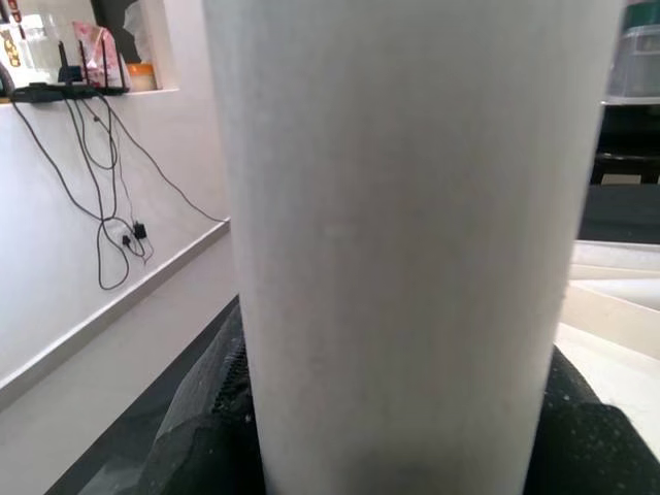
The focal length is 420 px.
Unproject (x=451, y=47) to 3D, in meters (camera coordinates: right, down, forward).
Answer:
(0.013, -0.021, 0.043)

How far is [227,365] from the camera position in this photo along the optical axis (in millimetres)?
67

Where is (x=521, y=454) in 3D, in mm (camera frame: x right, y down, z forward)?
(28, 31, 62)

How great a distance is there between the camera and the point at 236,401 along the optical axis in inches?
2.46

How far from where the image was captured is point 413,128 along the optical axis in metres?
0.05

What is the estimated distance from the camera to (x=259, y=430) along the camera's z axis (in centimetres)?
6.1

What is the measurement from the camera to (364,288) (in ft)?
0.18

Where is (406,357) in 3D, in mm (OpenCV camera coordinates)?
(10, 15, 56)

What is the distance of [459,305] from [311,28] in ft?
0.12

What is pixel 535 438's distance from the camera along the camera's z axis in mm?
63

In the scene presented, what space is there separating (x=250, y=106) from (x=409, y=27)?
0.02 meters

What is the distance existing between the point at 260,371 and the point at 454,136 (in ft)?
0.13

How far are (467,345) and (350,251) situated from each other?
0.02 meters

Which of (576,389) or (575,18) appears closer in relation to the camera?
(575,18)

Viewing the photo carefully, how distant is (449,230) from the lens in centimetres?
5.1

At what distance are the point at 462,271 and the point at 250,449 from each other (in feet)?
0.13

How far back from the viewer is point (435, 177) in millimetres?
49

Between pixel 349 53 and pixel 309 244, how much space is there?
0.02 m

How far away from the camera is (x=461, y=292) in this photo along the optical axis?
0.176ft
